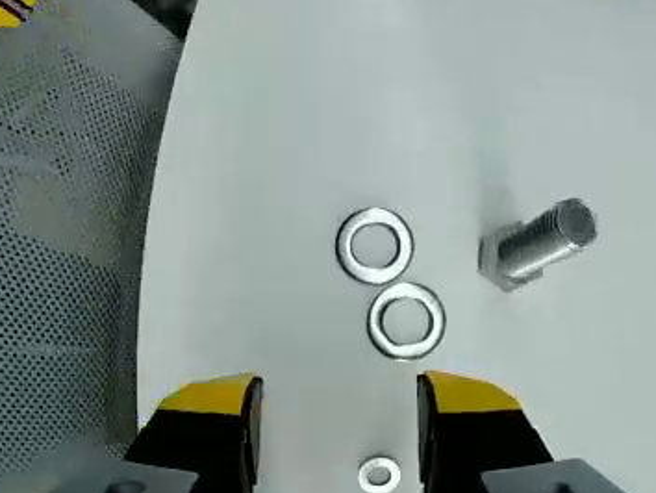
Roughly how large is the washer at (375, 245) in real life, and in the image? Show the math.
Physical size ~ 3.6 cm
Edges: (375, 208), (375, 284)
Size in the image = 284 - 208 = 76 px
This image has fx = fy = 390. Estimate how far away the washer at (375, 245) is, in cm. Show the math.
Distance from the camera = focal length * physical size / size in the image = 390 * 3.6 / 76 = 18.5 cm
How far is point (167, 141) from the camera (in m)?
0.210
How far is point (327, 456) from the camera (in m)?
0.153
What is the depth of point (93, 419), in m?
0.183
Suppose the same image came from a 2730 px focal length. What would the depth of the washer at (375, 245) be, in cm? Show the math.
Distance from the camera = focal length * physical size / size in the image = 2730 * 3.6 / 76 = 129.3 cm
